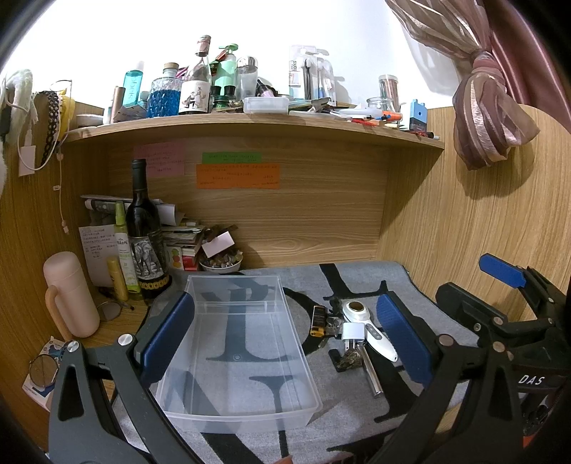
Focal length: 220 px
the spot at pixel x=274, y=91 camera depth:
40.9 cm
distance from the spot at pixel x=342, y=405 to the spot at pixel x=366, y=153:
57.8 cm
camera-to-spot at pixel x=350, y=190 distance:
58.2 cm
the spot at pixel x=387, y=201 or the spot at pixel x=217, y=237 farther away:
the spot at pixel x=387, y=201
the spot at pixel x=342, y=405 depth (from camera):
21.0 cm
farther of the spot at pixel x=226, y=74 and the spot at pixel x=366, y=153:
the spot at pixel x=366, y=153
